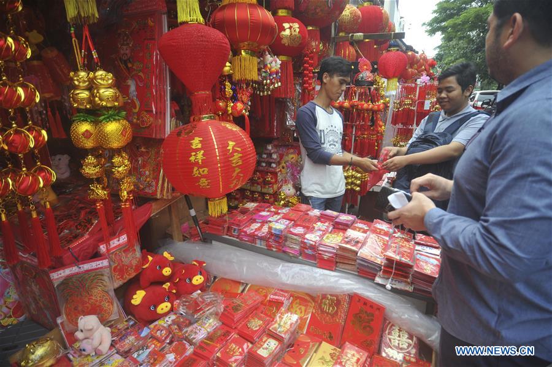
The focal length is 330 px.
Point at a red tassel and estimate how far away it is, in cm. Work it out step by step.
Location: (40, 242)
Edges: (32, 210), (45, 268)
Apparent size = √((45 - 32)² + (268 - 210)²) = 59 px
Physical size ≈ 18.4 cm
Depth = focal length · physical size / apparent size = 330 · 18.4 / 59 = 102.9 cm
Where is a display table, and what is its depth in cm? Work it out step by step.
Location: (310, 264)
Edges: (205, 232), (433, 302)
Apparent size = √((433 - 205)² + (302 - 232)²) = 239 px
Physical size ≈ 96.3 cm
Depth = focal length · physical size / apparent size = 330 · 96.3 / 239 = 133.0 cm
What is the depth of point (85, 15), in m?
0.96
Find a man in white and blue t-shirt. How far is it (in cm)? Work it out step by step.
Location: (325, 140)
Edges: (323, 209), (329, 57)
Apparent size = √((329 - 323)² + (209 - 57)²) = 152 px
Physical size ≈ 73.2 cm
Depth = focal length · physical size / apparent size = 330 · 73.2 / 152 = 158.9 cm
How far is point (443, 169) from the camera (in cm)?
138.5
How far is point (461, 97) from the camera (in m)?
1.41
